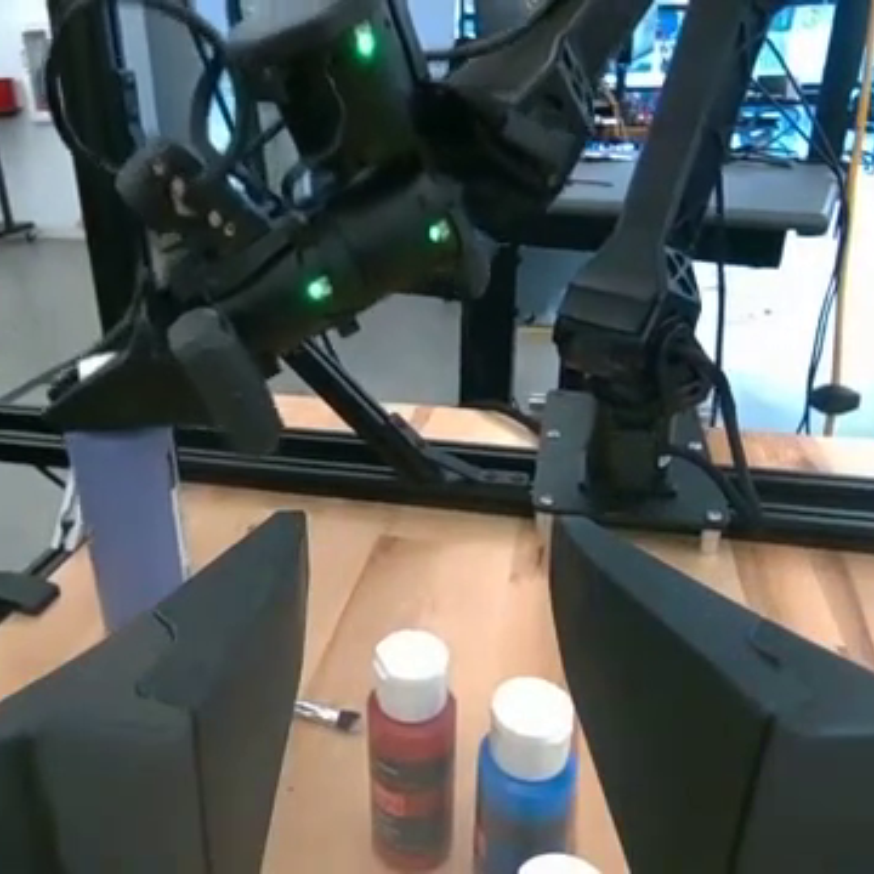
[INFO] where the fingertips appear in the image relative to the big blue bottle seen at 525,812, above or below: above
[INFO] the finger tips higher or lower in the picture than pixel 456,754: higher
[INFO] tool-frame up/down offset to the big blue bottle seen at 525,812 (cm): down: 14.8
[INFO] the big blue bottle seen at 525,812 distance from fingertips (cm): 18.5
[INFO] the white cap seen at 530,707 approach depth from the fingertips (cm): 11.5
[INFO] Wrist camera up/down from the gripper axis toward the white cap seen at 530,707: down
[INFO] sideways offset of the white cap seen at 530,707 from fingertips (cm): right: 4.4
